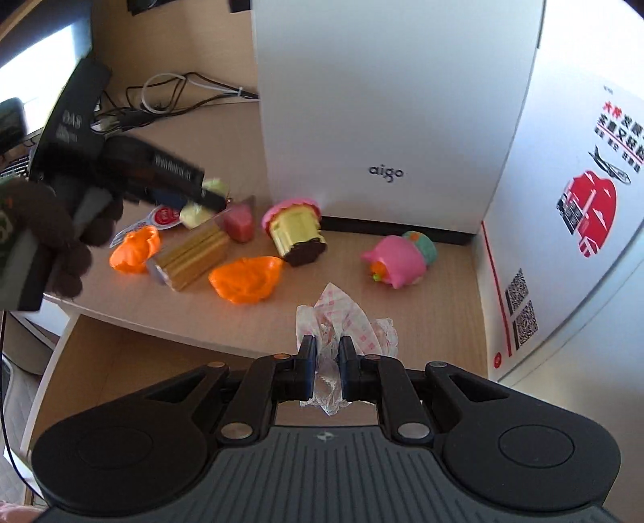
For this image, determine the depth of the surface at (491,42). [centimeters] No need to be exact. About 15 cm
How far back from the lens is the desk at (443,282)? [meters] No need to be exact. About 0.26 m
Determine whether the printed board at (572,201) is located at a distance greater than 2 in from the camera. Yes
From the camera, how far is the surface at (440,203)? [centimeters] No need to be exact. About 26 cm
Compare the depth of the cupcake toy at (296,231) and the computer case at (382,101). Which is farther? The cupcake toy
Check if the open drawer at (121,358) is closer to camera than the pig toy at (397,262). No
